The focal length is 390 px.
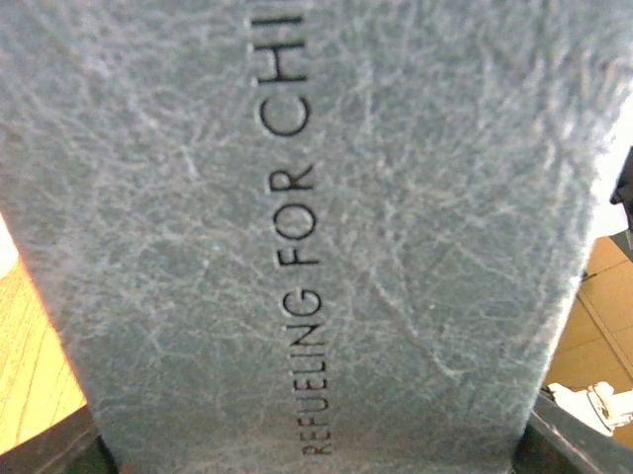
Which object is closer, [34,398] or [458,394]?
[458,394]

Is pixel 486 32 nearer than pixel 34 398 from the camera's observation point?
Yes

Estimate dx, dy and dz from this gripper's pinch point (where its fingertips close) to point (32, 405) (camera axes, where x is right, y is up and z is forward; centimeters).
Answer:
(-18.8, -7.6, 15.9)

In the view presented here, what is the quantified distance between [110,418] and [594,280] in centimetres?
265.0

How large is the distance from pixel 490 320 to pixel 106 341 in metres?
0.055

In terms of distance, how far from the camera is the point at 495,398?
61 millimetres

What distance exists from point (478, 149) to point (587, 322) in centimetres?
255.9

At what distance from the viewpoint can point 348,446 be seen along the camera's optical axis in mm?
66

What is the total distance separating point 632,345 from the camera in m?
1.924

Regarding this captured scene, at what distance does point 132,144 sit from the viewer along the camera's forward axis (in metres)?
0.043

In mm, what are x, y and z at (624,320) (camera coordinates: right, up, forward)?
(1618, -428, 1989)

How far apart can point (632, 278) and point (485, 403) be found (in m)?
2.631

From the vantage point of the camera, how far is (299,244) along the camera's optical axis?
1.91 inches

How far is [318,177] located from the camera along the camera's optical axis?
0.044 meters

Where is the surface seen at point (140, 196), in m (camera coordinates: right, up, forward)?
(-0.020, 0.005, 0.046)

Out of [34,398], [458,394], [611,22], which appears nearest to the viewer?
[611,22]

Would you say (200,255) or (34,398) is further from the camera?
(34,398)

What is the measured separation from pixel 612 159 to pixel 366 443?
5.5cm

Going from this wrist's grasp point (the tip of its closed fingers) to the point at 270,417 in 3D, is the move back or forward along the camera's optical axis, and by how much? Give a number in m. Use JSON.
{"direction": "back", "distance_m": 0.032}

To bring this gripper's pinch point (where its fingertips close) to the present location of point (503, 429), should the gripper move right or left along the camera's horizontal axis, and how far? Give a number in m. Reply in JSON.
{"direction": "right", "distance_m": 0.030}

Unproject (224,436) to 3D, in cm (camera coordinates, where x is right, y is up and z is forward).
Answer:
(-1.5, -3.4, 6.5)

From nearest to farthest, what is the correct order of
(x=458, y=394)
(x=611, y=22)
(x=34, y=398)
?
(x=611, y=22)
(x=458, y=394)
(x=34, y=398)

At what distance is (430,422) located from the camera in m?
0.063

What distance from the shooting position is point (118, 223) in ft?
0.156

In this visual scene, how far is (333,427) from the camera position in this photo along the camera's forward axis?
0.064m

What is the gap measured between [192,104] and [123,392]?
47 mm

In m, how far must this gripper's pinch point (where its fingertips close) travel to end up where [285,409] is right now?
0.034
